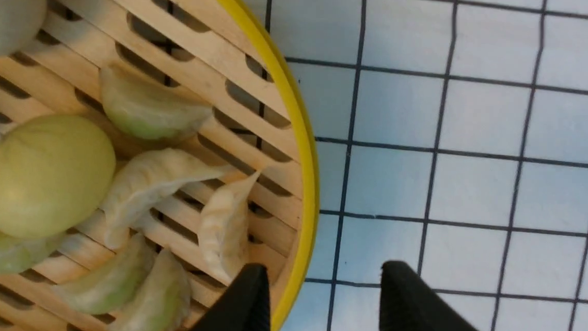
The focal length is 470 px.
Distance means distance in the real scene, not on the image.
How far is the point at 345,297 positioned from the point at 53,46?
193 mm

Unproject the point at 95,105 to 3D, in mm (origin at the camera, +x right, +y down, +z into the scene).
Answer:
(-91, -28, 219)

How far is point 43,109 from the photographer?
21.6 centimetres

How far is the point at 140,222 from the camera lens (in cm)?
22.2

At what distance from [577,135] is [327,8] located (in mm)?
153

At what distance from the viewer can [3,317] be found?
0.229 meters

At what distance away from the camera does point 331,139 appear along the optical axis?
25.0 centimetres

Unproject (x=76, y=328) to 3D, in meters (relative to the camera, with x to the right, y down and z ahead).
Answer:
(-0.106, 0.080, 0.232)

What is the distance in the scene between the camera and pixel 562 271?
0.874 feet

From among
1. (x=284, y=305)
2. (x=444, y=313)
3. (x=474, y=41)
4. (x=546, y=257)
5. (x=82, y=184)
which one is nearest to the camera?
(x=444, y=313)

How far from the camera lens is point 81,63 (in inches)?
8.43

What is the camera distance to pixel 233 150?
0.220m

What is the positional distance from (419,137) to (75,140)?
0.167 meters

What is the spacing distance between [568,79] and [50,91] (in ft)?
0.847

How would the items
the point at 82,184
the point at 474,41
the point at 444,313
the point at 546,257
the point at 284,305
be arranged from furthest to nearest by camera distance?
the point at 546,257 > the point at 474,41 > the point at 284,305 > the point at 82,184 > the point at 444,313

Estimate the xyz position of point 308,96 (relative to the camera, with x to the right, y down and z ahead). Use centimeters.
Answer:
(0.8, -3.6, 24.6)

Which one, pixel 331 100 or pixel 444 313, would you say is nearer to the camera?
pixel 444 313

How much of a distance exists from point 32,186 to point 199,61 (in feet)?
0.283

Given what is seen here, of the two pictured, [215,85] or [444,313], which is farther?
[215,85]

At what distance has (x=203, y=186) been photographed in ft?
0.716

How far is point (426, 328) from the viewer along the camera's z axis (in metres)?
0.081

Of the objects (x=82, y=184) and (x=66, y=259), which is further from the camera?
(x=66, y=259)

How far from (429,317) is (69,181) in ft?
0.494
